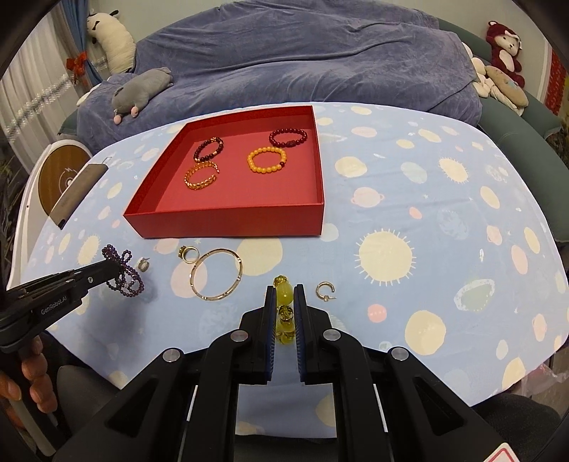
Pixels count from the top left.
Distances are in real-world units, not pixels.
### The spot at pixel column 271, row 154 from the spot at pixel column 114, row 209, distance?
around 30.7 centimeters

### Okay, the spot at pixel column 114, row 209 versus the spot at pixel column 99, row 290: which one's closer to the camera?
the spot at pixel column 99, row 290

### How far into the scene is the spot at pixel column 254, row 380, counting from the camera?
around 6.6 centimeters

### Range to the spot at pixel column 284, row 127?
around 36.4 centimeters

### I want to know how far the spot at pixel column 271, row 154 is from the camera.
around 33.1 centimeters

